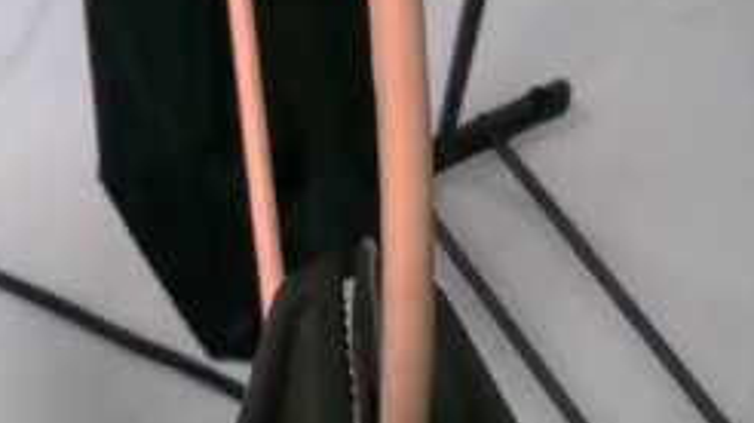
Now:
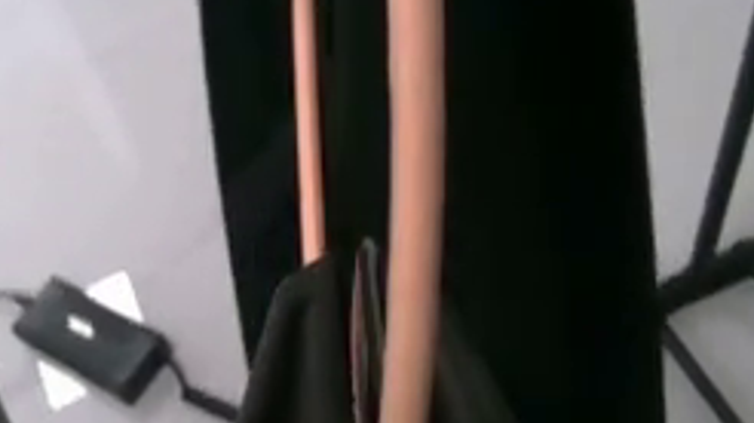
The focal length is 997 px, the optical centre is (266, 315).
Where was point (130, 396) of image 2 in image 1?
out of view
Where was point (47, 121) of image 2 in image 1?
out of view
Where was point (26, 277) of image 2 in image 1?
out of view
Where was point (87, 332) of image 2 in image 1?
out of view
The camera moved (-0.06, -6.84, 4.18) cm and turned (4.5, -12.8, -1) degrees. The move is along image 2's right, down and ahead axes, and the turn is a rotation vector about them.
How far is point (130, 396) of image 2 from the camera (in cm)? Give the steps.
Same point in image 1: out of view, so can't triangulate
Depth by eye ≈ 126.8 cm
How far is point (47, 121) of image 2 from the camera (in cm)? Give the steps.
Same point in image 1: out of view, so can't triangulate
Depth by eye ≈ 158.3 cm
